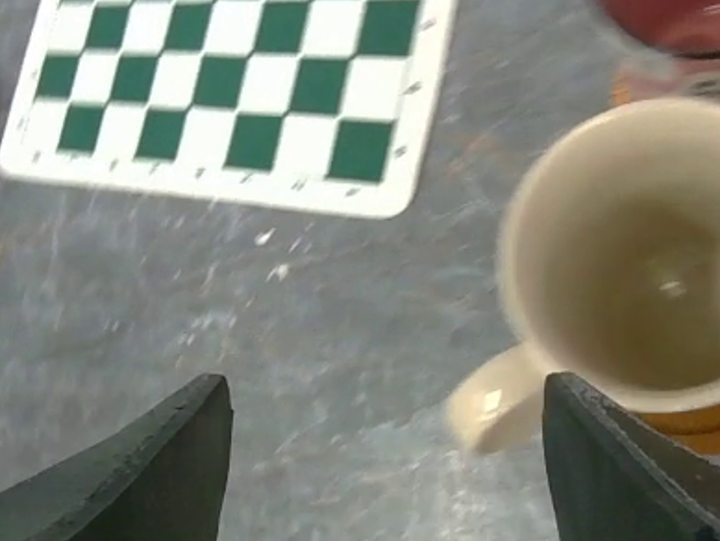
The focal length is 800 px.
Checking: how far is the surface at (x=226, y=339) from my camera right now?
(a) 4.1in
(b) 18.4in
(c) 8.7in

b

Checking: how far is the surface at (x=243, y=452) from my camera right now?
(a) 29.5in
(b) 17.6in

b

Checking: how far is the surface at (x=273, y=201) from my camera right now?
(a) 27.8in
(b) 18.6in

b

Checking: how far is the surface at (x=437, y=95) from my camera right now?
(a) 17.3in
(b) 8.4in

a

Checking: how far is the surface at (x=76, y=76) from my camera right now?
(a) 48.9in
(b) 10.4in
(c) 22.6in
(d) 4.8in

c

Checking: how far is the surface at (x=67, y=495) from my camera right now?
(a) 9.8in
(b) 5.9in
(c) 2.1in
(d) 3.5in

d

